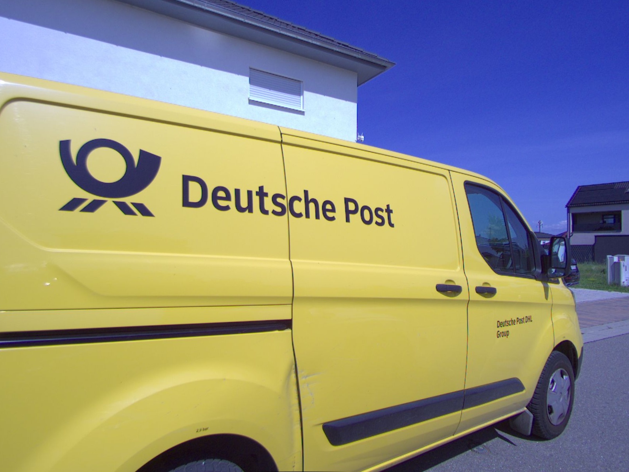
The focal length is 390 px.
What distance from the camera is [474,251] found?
2.46m

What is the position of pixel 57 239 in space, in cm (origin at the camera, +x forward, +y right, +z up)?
(130, -88, -1)

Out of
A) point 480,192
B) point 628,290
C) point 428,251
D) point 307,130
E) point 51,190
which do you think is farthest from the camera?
point 628,290

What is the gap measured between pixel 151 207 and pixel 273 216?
501 millimetres

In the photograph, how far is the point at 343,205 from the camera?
6.15ft

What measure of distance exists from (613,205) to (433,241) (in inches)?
2093

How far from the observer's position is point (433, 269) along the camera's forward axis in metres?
2.22

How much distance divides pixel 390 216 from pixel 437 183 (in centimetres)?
51

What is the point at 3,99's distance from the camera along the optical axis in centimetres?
148

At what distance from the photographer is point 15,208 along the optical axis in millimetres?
1256

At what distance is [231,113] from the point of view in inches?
56.6

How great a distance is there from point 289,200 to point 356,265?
0.46 m

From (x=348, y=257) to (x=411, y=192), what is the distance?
69cm

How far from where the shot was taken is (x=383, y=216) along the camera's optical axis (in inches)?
79.1

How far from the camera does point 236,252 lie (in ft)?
4.78

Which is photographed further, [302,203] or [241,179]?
[302,203]

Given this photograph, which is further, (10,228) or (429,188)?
(429,188)

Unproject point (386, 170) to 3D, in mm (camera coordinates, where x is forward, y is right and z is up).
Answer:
(2137, 394, 342)

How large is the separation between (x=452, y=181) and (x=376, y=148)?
0.66 m

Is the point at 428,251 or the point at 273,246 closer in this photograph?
the point at 273,246

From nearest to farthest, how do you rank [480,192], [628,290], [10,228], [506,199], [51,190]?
1. [10,228]
2. [51,190]
3. [480,192]
4. [506,199]
5. [628,290]

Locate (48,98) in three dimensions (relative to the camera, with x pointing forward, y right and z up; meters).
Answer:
(1.47, -1.03, 0.51)

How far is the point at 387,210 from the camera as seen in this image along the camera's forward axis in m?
2.10
